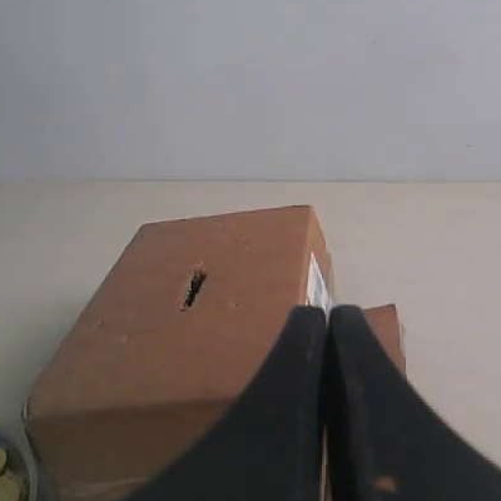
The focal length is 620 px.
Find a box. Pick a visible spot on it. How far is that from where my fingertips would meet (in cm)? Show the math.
Where the fingertips would meet: pixel (321, 345), depth ≈ 12.0 cm
Box: pixel (184, 317), depth ≈ 33.9 cm
Forward = object depth − fingertip depth = 33.9 − 12.0 = 21.9 cm
Right of the fingertips ≈ -7.6 cm
Down from the fingertips ≈ 4.2 cm
Straight-line distance = √(forward² + right² + down²) = √(21.9² + (-7.6)² + 4.2²) = 23.6 cm
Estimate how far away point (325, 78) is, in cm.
67.7
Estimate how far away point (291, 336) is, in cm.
10.1
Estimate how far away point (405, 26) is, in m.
0.62
